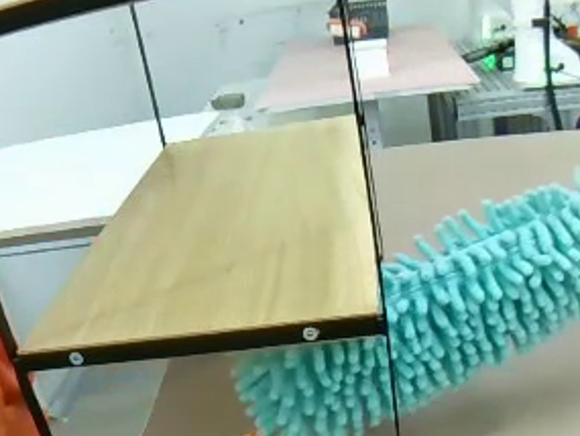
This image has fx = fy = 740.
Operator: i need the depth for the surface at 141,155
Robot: The camera sees the surface at 141,155 at a depth of 1.37 m.
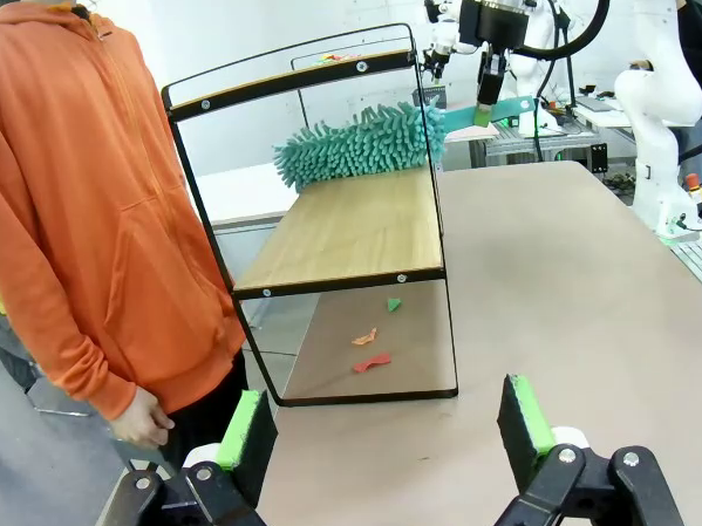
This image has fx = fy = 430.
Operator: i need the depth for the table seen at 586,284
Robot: The camera sees the table seen at 586,284 at a depth of 0.55 m.
